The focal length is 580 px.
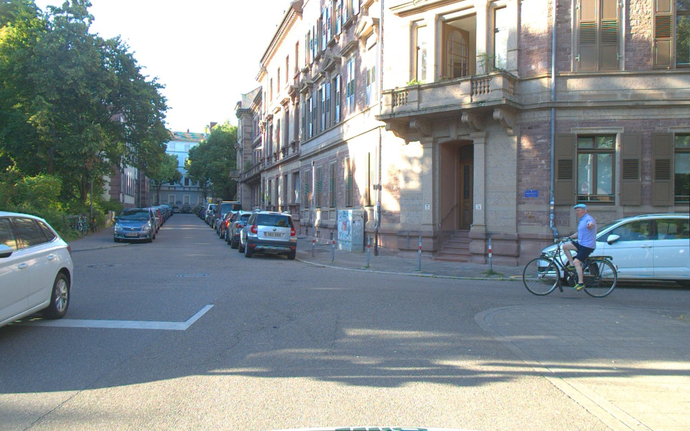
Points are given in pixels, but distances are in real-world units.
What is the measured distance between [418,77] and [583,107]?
5811 millimetres

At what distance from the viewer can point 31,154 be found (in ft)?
106

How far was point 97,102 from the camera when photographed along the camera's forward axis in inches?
1519

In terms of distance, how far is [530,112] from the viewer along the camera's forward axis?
17.6 metres

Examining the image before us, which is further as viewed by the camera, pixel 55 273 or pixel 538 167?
pixel 538 167

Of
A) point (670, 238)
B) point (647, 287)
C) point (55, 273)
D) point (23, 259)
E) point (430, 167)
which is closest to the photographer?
point (23, 259)

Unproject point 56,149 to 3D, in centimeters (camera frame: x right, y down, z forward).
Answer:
(-1812, -366, 3575)

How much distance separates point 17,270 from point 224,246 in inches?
581

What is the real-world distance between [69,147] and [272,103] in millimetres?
16532

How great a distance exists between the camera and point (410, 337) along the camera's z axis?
6645 millimetres

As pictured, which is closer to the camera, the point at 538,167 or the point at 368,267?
the point at 368,267

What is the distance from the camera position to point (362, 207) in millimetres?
23033

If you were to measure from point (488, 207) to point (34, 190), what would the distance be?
74.1 ft

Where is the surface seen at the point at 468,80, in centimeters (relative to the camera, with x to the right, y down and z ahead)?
(361, -386, 1782)

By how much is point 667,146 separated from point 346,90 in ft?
45.6

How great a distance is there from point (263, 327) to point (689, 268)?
1040 centimetres

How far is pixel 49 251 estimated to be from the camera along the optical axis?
7484 millimetres

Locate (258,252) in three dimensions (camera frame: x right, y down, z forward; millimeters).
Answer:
(-3098, 1302, 19480)

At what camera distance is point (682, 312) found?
8678mm

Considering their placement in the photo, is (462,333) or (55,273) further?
(55,273)

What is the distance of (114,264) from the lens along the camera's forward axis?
1421 cm

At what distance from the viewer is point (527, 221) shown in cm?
1774

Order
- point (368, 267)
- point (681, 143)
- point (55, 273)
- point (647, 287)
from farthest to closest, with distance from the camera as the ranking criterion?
1. point (681, 143)
2. point (368, 267)
3. point (647, 287)
4. point (55, 273)
